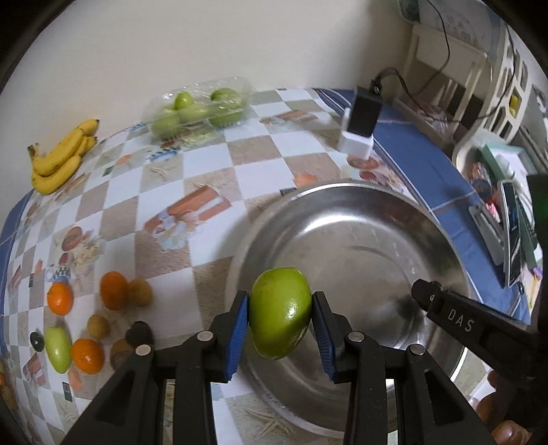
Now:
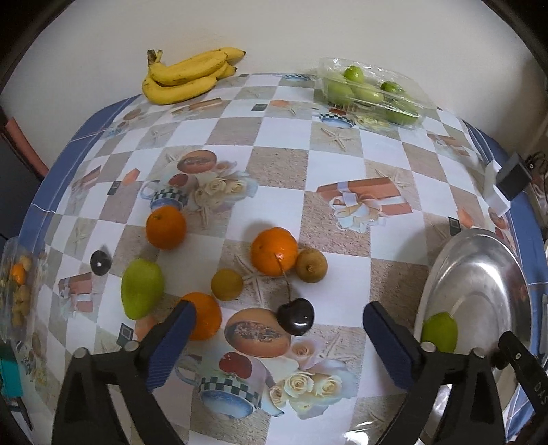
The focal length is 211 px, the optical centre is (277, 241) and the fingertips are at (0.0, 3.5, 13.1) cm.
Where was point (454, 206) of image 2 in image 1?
[290, 175]
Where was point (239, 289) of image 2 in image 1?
[107, 328]
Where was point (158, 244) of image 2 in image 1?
[59, 313]
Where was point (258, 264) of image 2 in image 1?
[107, 305]
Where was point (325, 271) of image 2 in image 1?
[150, 293]
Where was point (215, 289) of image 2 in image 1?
[90, 333]
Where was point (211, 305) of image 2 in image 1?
[91, 345]
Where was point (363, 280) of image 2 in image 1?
[188, 289]
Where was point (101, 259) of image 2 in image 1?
[36, 338]
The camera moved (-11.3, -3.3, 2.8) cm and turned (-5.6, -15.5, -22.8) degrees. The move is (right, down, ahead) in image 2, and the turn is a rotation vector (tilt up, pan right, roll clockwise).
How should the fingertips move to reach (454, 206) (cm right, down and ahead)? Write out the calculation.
Same point in image 1: (290, 175)
Lens distortion: too large to triangulate
Depth: about 19.5 cm
Right of the camera: about 22.5 cm
Down from the camera: about -4.4 cm
Offset = (right, down, depth) - fingertips = (22.5, -4.4, 19.5) - (0.0, 3.5, 13.1) = (22.5, -7.9, 6.4) cm
Between the fingers? no
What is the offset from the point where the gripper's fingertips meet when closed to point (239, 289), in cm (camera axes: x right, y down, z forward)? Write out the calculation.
Same point in image 1: (107, 328)
Lens distortion: too large to triangulate
Depth: about 15.6 cm
Right of the camera: about -2.9 cm
Down from the camera: about 3.7 cm
Offset = (right, down, depth) - fingertips = (-2.9, 3.7, 15.6) - (0.0, 3.5, 13.1) = (-2.9, 0.2, 2.5) cm
Between the fingers? no
